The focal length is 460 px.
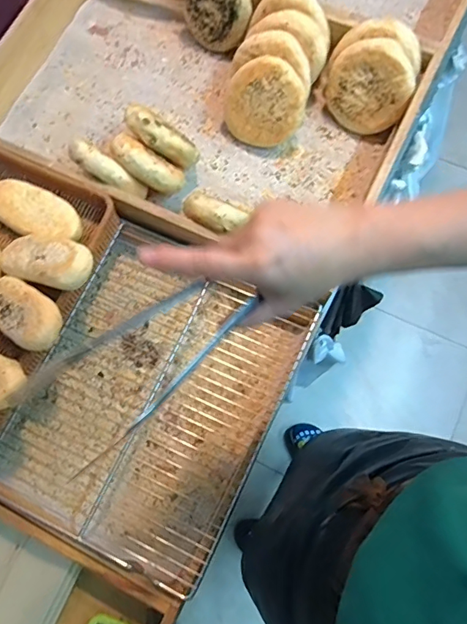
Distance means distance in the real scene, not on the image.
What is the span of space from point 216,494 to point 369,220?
0.400m

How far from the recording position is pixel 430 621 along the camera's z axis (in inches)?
9.88

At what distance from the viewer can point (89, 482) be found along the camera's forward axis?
577mm

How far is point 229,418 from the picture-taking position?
0.604 metres

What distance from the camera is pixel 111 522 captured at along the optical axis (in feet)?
1.821

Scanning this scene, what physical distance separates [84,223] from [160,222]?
109 mm

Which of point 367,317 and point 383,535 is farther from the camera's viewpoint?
point 367,317

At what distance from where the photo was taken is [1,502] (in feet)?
1.748

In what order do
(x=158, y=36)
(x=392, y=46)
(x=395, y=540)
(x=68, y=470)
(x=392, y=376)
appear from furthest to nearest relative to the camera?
(x=392, y=376) > (x=158, y=36) > (x=392, y=46) > (x=68, y=470) > (x=395, y=540)

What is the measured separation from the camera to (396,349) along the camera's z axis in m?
1.487

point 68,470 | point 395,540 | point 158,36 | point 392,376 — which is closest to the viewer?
point 395,540

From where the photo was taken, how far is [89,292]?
65.9 centimetres

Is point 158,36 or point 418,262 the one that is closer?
point 418,262

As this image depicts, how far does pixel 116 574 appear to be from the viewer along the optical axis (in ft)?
1.672

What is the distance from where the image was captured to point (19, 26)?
76.9 centimetres

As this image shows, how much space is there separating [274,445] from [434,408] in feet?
1.633

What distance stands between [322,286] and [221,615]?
1.250 meters

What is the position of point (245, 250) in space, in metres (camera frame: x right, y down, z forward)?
(0.008, -0.041, 0.328)

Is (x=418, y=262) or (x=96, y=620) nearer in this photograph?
(x=418, y=262)

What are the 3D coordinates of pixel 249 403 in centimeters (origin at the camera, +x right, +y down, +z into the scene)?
(2.0, 12.0, 60.3)

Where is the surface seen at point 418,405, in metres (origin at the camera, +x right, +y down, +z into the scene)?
(0.555, 0.287, 1.431)

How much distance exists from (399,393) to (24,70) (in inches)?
49.08

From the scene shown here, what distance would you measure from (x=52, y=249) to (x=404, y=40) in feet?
1.840
